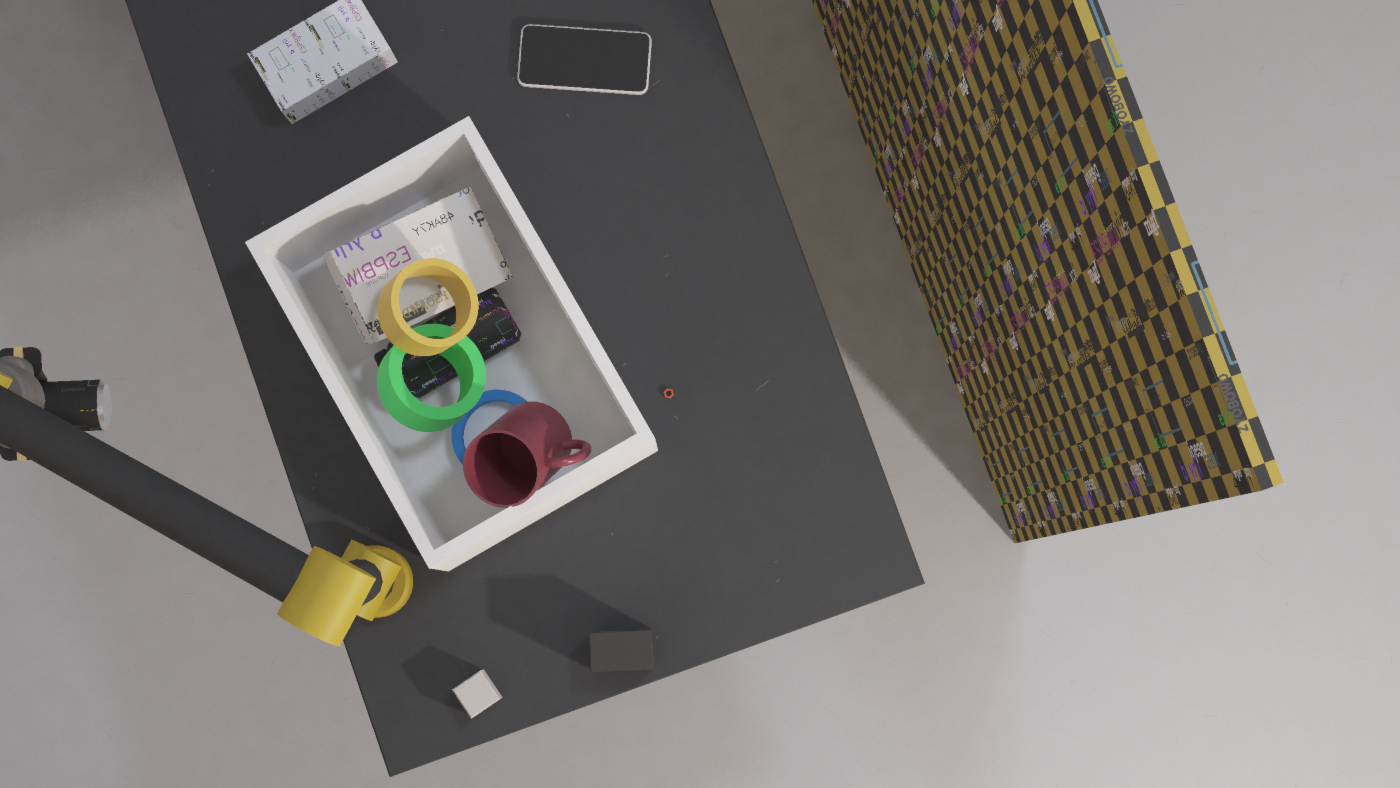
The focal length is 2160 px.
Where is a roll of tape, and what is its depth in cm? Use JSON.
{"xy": [451, 284], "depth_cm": 221.9}
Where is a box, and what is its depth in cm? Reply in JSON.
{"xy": [322, 58], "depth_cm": 231.7}
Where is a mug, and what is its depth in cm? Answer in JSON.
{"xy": [512, 462], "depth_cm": 226.2}
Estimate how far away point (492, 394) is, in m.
2.316
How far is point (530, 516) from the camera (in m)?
2.237
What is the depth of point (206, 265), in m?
3.245
